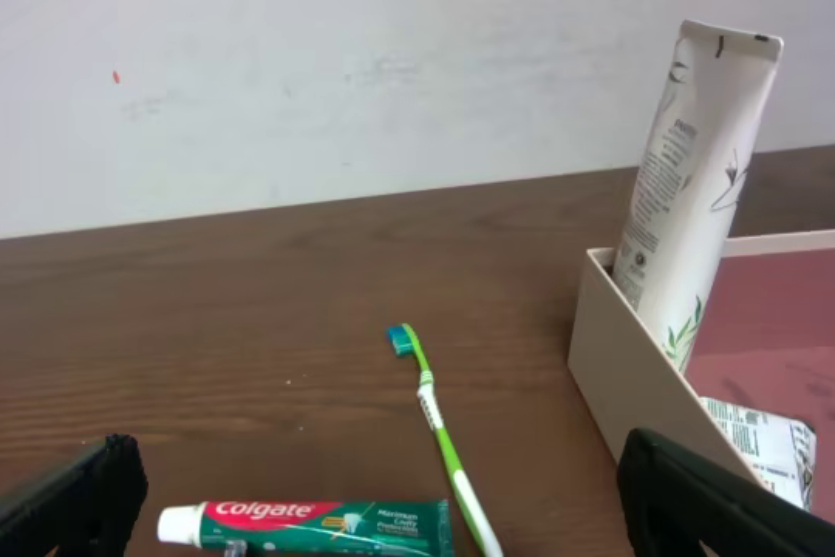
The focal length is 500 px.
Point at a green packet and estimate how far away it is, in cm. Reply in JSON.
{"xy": [314, 526], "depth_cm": 24.5}
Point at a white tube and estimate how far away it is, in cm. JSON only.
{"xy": [724, 67], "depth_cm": 20.6}
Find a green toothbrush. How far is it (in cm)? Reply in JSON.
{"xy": [404, 339], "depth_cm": 37.5}
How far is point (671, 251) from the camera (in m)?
0.234
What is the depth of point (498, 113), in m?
0.586
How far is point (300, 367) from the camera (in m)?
0.372
